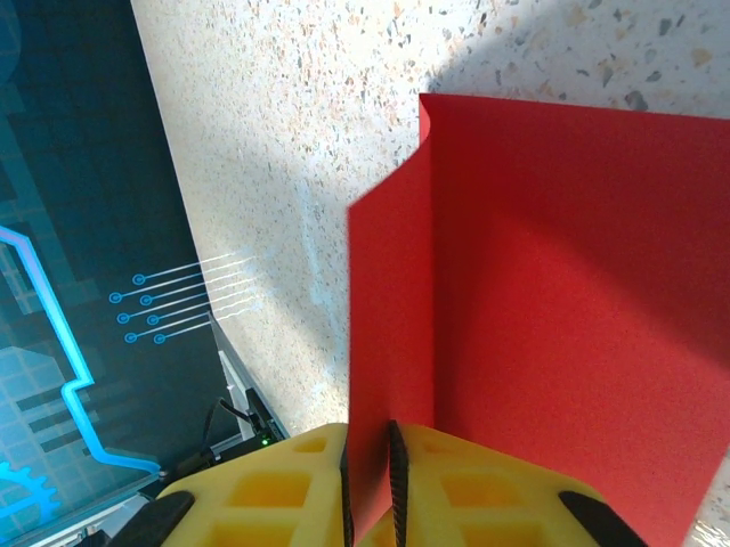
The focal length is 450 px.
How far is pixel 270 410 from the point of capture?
52.9cm

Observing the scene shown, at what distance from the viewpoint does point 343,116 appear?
18.1cm

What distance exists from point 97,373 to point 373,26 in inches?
29.14

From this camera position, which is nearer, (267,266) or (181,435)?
(267,266)

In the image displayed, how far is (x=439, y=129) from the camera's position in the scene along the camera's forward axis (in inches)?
5.08

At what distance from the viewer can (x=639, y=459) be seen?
106 millimetres

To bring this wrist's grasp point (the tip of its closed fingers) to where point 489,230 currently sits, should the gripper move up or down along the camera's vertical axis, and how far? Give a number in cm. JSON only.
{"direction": "up", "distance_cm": 4.8}

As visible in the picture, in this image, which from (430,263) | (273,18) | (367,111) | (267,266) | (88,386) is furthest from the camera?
(88,386)

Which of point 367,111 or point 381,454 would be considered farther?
point 367,111

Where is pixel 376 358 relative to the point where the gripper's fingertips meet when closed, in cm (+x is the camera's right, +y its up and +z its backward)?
(0.1, 1.9, 0.6)

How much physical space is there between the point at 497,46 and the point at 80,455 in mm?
882

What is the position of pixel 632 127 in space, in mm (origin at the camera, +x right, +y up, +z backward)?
(52, 29, -86)

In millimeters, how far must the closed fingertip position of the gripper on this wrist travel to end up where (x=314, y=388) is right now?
253

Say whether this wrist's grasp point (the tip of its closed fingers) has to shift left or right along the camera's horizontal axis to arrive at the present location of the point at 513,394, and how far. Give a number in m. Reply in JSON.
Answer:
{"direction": "right", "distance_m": 0.043}

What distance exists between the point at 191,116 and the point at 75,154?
0.882 feet

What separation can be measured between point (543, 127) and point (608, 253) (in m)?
0.032

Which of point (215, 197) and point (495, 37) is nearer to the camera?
point (495, 37)

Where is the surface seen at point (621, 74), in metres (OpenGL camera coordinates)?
(0.049, 0.039, -0.086)

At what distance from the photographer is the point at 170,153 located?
0.643 metres

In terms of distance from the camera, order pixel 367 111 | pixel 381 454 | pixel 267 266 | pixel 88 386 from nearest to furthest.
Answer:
1. pixel 381 454
2. pixel 367 111
3. pixel 267 266
4. pixel 88 386

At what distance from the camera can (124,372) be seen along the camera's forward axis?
28.50 inches

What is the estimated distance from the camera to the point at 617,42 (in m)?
0.085

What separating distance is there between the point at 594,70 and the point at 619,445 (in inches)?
3.42

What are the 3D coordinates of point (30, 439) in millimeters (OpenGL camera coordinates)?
(-523, -251, -686)

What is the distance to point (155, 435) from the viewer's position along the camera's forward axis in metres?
0.796

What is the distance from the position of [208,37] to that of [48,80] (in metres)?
0.379

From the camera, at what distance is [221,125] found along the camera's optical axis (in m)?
0.344
